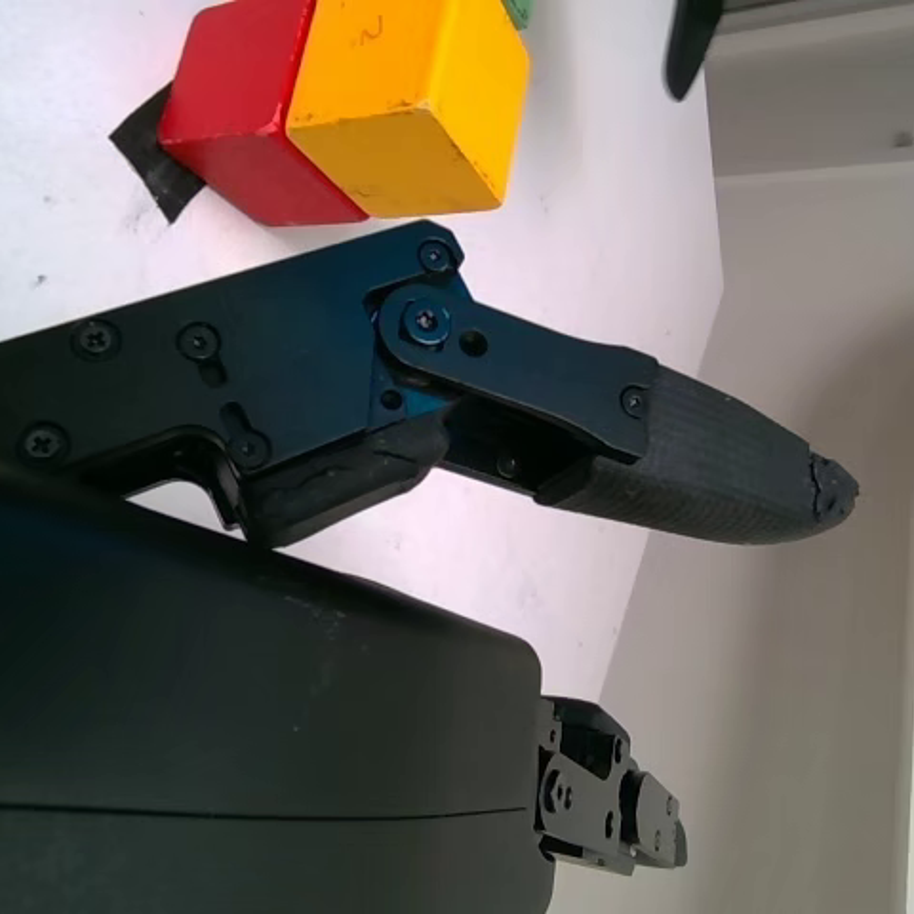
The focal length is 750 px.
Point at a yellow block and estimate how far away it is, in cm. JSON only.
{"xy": [408, 99], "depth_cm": 18.1}
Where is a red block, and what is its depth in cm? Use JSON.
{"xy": [221, 124], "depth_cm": 20.9}
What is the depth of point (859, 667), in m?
0.838
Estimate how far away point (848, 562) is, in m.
0.911
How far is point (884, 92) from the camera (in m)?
1.519
